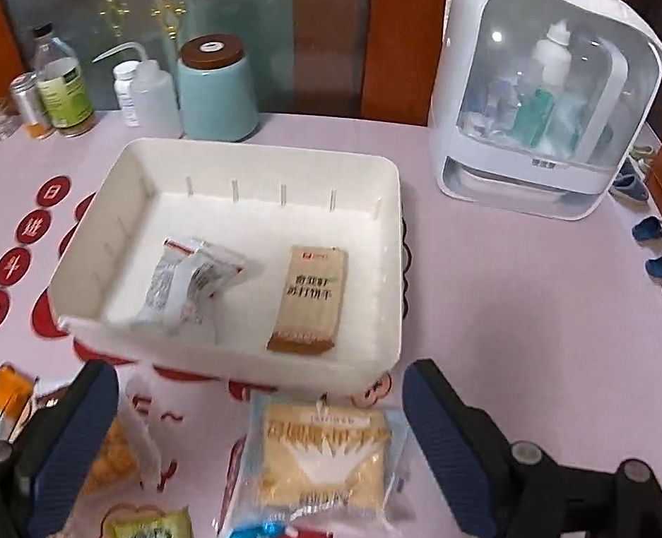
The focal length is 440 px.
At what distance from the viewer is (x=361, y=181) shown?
0.482m

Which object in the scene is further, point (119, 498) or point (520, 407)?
point (520, 407)

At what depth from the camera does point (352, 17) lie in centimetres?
54.2

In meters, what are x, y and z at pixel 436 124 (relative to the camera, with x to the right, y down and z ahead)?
(0.139, -0.180, 0.519)

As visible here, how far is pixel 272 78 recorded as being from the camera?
2.100ft

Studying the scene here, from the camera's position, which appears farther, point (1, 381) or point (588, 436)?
point (588, 436)

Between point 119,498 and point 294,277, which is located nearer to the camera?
point 119,498

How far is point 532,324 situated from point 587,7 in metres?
0.348

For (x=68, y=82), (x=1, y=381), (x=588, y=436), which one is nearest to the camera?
(x=1, y=381)

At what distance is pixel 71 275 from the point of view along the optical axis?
0.361 meters

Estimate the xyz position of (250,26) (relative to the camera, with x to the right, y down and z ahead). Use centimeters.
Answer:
(-10.9, -36.1, 56.1)

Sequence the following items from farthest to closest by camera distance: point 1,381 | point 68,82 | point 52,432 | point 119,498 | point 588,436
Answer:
point 68,82 → point 588,436 → point 1,381 → point 119,498 → point 52,432

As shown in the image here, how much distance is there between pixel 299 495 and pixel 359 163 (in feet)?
1.103

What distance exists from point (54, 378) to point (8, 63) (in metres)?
0.583

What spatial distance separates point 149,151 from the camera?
464mm

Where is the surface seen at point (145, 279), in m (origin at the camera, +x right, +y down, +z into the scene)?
(-0.202, 0.013, 0.443)

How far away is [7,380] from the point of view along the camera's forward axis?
1.107 feet

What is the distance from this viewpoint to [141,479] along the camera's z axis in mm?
323

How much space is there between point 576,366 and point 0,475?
0.507 m

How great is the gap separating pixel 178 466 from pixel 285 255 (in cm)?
25.1

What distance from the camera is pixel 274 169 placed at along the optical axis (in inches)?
18.76

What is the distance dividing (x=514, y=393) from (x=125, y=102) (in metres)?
0.644

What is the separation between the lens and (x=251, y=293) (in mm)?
445
